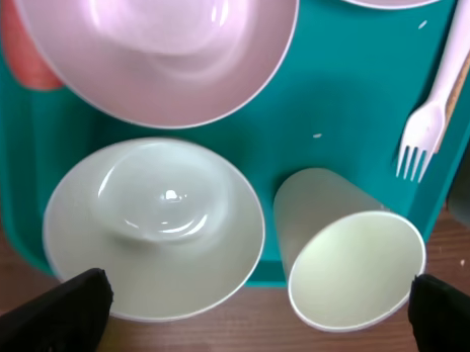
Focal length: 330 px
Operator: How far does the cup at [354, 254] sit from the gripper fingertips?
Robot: Something like 0.139m.
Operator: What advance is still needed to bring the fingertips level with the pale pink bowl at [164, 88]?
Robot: Looks like 0.118m.
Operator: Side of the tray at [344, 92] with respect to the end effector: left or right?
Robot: right
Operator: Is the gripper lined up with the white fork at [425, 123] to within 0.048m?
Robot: Nope
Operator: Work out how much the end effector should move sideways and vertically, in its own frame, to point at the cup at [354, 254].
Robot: The gripper should go 0.062m right and 0.074m down.
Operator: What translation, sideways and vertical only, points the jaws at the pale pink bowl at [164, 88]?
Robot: 0.055m left and 0.032m up should do it.
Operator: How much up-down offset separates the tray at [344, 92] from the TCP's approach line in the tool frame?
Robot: 0.022m up.
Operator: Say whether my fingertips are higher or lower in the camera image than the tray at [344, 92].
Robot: The fingertips are lower in the camera image.
